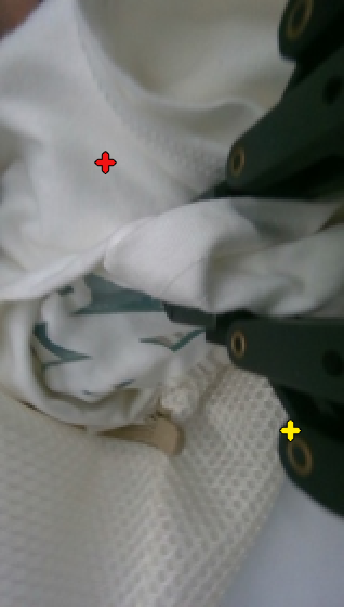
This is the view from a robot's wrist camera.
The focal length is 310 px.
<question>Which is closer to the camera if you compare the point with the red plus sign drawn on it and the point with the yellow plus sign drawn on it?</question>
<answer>the point with the yellow plus sign drawn on it</answer>
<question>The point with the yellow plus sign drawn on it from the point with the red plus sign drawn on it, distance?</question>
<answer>3.6 in</answer>
